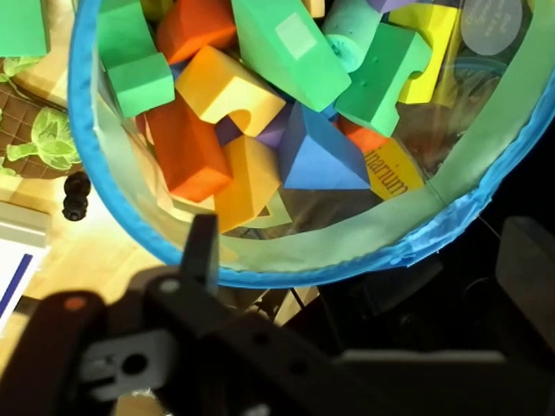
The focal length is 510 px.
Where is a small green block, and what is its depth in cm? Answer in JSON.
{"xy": [142, 83], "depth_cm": 33.1}
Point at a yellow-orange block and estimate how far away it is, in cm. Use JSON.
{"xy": [224, 90], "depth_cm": 34.9}
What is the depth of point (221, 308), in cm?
10.6
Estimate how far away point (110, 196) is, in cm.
29.4
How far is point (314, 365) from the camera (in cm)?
8.4
